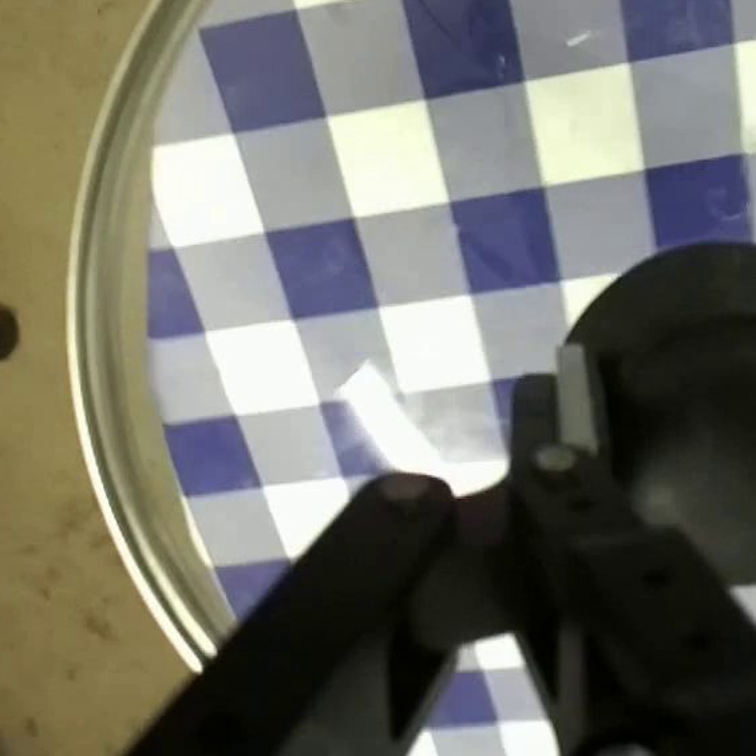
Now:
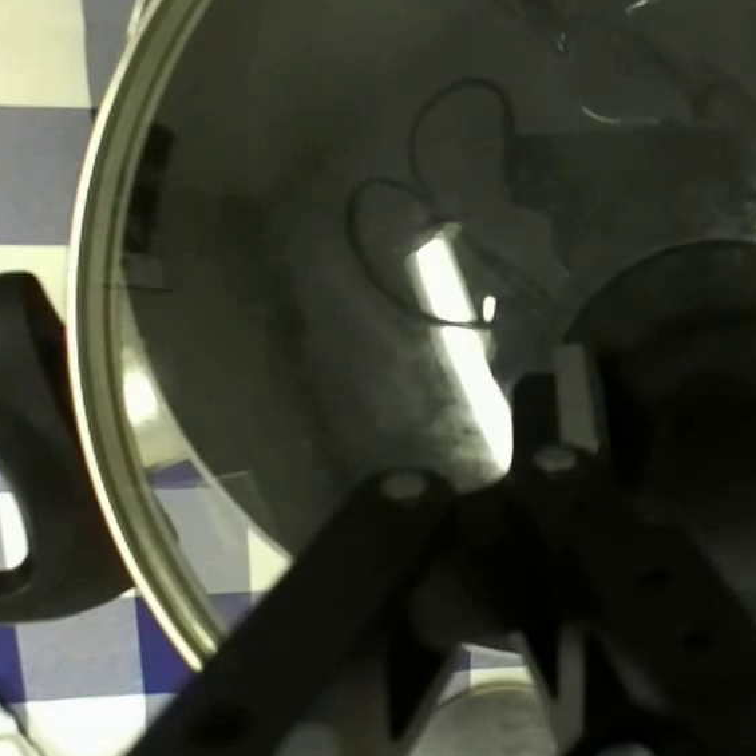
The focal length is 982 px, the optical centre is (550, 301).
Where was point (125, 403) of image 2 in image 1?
out of view
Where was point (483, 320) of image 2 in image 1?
out of view
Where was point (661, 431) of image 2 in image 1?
moved
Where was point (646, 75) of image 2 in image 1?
out of view
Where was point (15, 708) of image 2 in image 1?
out of view
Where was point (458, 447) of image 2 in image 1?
out of view
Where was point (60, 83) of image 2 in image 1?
out of view
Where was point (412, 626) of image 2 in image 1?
on the gripper
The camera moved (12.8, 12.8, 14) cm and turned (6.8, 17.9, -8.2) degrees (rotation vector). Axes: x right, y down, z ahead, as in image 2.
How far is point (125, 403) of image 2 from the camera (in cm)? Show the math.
Same point in image 1: out of view, so can't triangulate
Depth ≈ 20.6 cm
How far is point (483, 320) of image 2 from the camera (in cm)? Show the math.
Same point in image 1: out of view, so can't triangulate
Depth ≈ 20.2 cm
